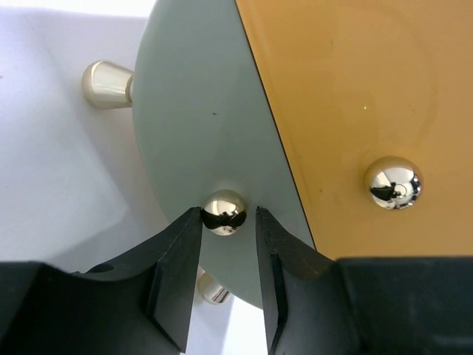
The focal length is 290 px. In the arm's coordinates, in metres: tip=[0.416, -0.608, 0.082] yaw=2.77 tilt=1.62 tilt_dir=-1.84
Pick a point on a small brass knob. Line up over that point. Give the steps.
Small brass knob: at (393, 184)
Where the gripper would land: (226, 213)
Gap right in the image ≈ 0.002 m
Gap up in the image ≈ -0.012 m, after correcting for the viewing angle (in raw pixels, the point is above the landing spot)
Image right, in the arm's axes = (cos(yaw), sin(yaw)) = (cos(2.77), sin(2.77)) = (-0.932, 0.363)
Image up, in the arm's axes = (-sin(yaw), cos(yaw)) = (-0.363, -0.932)
Move = gap right * image right + gap up * image up = 0.002 * (-0.932, 0.363) + (-0.012) * (-0.363, -0.932) = (0.002, 0.012) m
Goal = tip + move = (0.416, -0.608) + (0.002, 0.012) = (0.418, -0.596) m
Distance to move = sqrt(0.002^2 + 0.012^2) = 0.012 m
Lined up to begin with (within 0.02 m)? 0.012 < 0.02, so yes
